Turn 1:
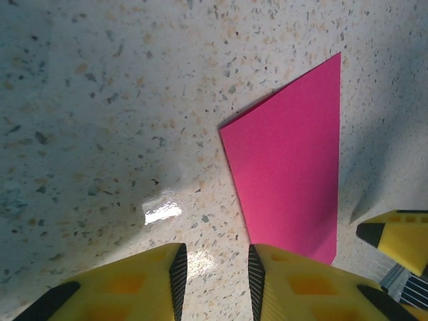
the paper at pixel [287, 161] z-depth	15 cm.
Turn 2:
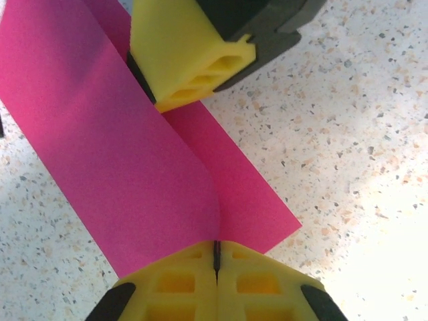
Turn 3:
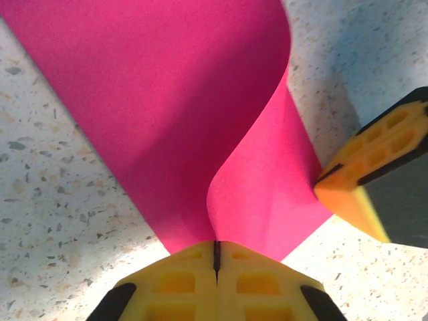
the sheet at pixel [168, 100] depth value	11 cm.
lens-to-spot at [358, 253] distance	17 cm.
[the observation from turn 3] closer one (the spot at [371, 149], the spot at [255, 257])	The spot at [255, 257].
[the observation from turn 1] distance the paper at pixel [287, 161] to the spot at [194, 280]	8 cm.
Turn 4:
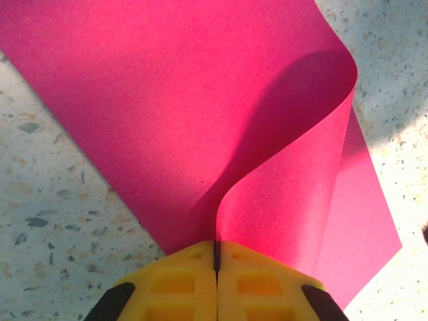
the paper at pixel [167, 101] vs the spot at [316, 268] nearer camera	The paper at pixel [167, 101].
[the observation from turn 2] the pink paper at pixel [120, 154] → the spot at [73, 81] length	5 cm.
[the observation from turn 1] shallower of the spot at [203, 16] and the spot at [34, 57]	The spot at [34, 57].
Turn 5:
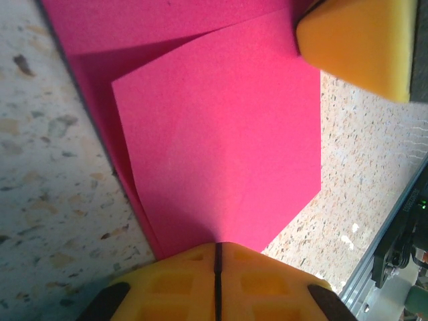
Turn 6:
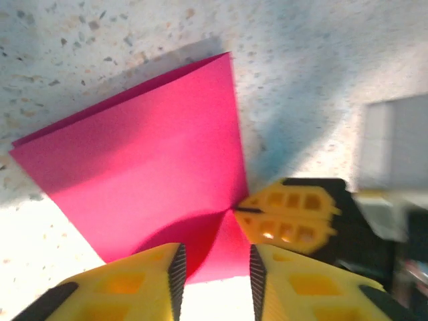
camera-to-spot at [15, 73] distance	8 cm.
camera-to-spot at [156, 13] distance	10 cm.
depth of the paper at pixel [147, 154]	12 cm.
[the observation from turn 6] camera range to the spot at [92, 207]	11 cm.
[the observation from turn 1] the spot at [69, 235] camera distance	8 cm.
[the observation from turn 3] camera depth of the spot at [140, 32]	10 cm.
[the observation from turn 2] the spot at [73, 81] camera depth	13 cm.
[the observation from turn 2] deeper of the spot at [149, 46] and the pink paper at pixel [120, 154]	The pink paper at pixel [120, 154].
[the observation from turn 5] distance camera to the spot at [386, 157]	22 cm.
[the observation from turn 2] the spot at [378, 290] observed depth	11 cm.
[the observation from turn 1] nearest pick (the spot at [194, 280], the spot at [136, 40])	The spot at [136, 40].
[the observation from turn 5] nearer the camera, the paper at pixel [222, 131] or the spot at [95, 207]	The spot at [95, 207].
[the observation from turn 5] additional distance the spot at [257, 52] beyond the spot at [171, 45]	2 cm.
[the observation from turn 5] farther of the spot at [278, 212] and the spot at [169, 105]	The spot at [278, 212].
